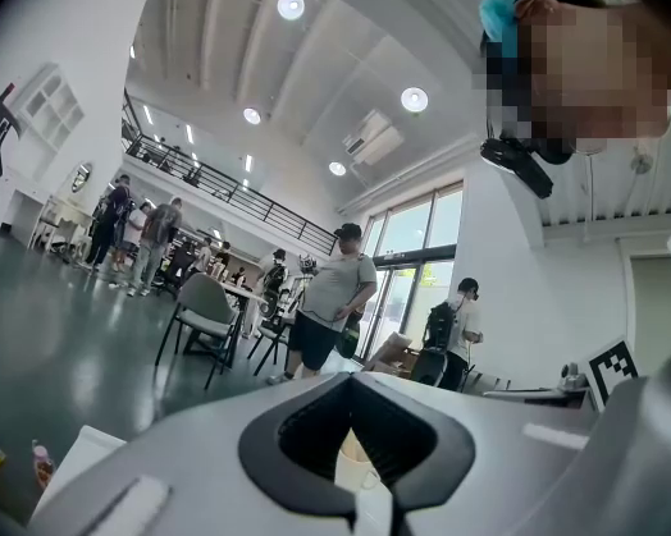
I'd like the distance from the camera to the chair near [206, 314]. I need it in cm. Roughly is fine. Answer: Approximately 124 centimeters.
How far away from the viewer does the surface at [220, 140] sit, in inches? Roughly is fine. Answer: Approximately 226 inches.
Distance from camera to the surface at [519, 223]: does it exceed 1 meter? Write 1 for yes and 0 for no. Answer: 1
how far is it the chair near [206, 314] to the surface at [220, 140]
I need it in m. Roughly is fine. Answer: Approximately 7.31 meters.
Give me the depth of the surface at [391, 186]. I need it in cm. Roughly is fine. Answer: Approximately 555 centimeters.
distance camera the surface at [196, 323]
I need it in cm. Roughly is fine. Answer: Approximately 132 centimeters.
